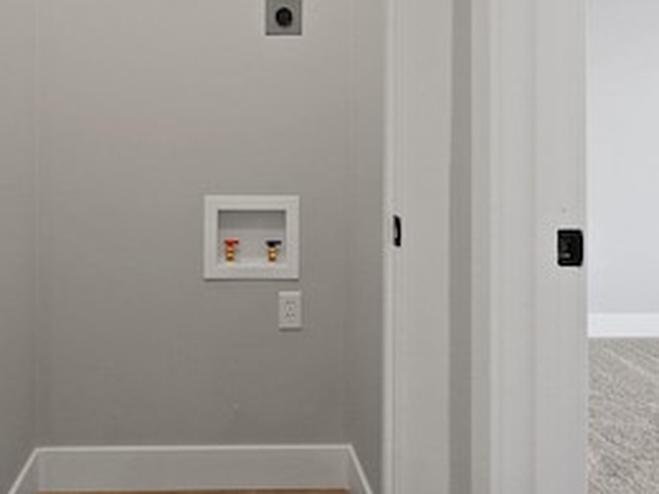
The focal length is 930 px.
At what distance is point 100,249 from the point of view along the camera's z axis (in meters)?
2.89

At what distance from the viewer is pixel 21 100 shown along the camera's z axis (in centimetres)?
258

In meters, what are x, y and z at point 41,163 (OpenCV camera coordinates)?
(-0.90, -0.26, 2.82)

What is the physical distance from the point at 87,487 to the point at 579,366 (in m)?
1.93

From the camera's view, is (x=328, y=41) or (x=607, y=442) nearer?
(x=328, y=41)

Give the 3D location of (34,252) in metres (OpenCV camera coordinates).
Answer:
(-0.91, 0.02, 2.80)

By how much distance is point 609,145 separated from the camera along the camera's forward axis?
5.68 metres

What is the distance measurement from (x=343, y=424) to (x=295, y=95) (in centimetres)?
106

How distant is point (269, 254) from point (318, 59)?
64 cm

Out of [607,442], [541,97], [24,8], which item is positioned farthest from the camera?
[607,442]

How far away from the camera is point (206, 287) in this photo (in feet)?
9.68

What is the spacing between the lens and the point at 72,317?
2896 mm

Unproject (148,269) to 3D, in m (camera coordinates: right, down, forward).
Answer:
(-0.58, 0.07, 2.92)

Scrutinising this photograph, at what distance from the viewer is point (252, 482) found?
3008 mm

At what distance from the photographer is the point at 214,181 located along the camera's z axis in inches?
115

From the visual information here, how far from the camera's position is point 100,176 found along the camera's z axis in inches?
113

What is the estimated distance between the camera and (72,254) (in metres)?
2.87

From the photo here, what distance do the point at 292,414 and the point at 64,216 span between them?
957 millimetres

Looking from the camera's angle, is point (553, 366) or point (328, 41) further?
point (328, 41)

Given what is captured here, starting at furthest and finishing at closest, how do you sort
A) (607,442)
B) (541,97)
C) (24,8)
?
(607,442)
(24,8)
(541,97)

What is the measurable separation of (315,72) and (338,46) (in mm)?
108

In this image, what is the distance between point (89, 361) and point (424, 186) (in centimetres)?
158

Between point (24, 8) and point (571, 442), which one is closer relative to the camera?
point (571, 442)
